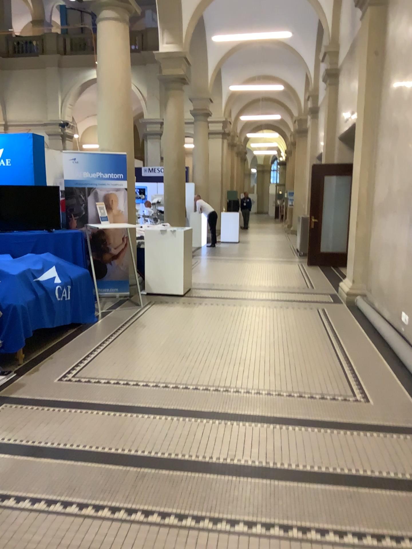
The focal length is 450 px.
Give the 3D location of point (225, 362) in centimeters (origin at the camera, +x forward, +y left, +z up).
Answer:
(412, -18, -85)

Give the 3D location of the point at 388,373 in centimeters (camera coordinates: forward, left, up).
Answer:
(394, -159, -91)

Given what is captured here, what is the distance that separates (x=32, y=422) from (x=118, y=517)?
3.68 ft

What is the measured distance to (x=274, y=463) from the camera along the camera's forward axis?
8.41 ft

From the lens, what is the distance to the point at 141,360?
4.14 m

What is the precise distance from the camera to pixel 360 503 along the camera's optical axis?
2.22 metres

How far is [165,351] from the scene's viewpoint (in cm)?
438

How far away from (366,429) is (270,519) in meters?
1.15

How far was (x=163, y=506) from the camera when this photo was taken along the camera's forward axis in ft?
7.15

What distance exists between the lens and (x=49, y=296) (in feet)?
14.2

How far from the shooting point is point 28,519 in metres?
2.07

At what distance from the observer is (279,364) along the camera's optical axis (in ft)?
13.4

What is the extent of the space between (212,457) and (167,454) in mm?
262

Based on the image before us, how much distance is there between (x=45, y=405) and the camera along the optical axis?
3.19 metres

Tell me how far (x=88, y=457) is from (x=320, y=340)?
2.85 m

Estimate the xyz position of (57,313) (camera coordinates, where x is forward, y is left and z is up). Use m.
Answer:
(4.47, 1.45, -0.44)

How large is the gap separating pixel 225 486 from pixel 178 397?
3.63 ft
